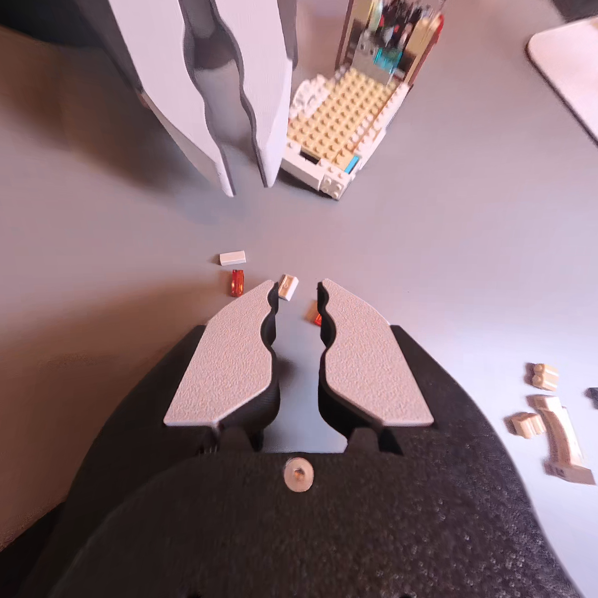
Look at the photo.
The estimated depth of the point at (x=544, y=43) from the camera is 25.8cm.
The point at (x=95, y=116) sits 18.0cm from the camera.
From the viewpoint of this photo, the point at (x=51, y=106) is 17.7cm away.
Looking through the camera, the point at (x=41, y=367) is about 13.9cm away.
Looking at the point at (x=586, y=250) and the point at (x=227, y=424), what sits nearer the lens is the point at (x=227, y=424).
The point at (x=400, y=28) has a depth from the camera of 16.9cm.
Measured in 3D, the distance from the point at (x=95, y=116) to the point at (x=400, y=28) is 22.0cm.
